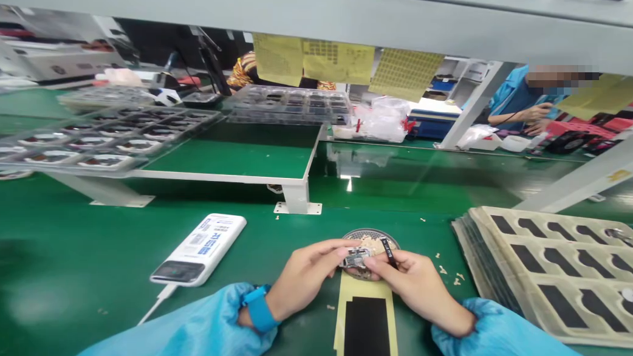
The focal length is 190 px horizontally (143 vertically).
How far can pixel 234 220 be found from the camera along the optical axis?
382 millimetres

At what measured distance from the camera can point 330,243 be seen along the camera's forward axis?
0.874 ft

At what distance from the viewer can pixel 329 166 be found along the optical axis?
83.9cm

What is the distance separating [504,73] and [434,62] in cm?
20.4

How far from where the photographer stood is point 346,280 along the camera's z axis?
0.973 ft

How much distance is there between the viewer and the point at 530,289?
0.605 ft

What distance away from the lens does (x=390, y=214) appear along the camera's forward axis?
16.69 inches

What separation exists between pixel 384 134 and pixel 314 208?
1.608 ft

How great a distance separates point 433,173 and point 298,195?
2.190 feet

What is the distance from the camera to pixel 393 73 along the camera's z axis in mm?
503

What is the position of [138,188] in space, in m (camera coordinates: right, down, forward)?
(-0.379, 0.032, 0.487)

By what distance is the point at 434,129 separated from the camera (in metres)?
0.73

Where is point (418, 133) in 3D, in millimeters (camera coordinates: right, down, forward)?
(417, -245, 724)

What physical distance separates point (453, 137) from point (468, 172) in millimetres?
185

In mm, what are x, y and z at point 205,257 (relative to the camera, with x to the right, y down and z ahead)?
(-170, 167, 325)

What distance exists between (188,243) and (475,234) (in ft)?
1.65

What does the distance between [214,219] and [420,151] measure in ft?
2.51

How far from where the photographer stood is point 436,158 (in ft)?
2.36
